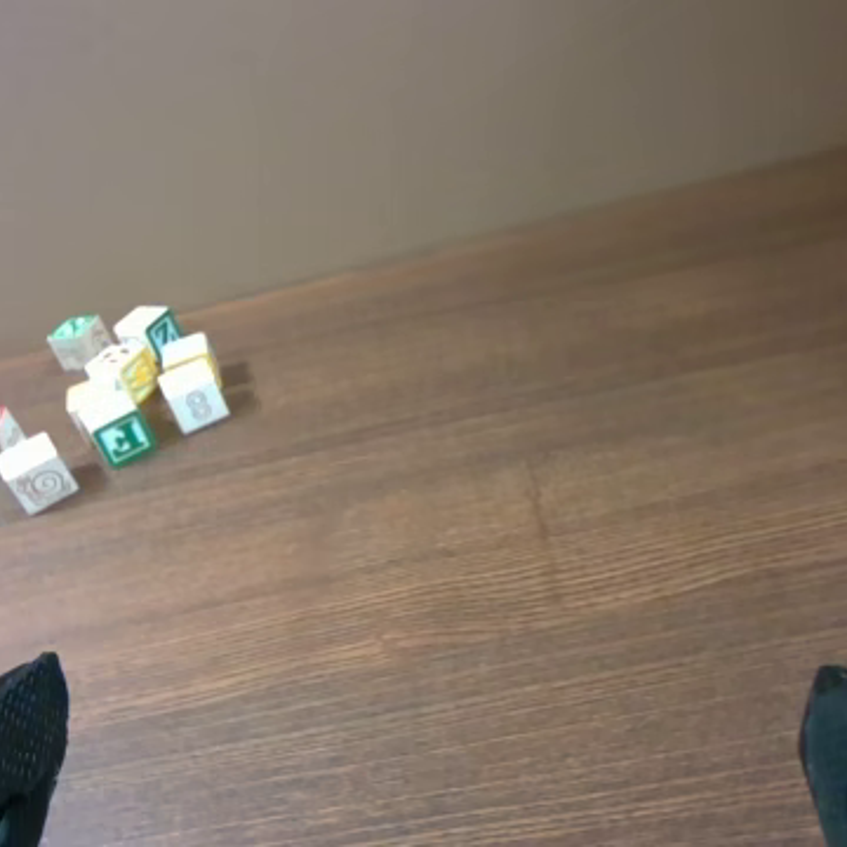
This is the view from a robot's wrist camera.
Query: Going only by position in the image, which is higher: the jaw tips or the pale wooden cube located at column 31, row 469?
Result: the pale wooden cube located at column 31, row 469
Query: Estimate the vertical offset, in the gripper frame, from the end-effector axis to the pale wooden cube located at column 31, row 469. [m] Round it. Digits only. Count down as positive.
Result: 0.13
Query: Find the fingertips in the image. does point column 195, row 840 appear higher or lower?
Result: lower
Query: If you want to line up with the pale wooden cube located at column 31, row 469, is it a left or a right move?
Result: left
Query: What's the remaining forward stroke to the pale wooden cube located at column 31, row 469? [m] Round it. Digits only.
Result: 0.30
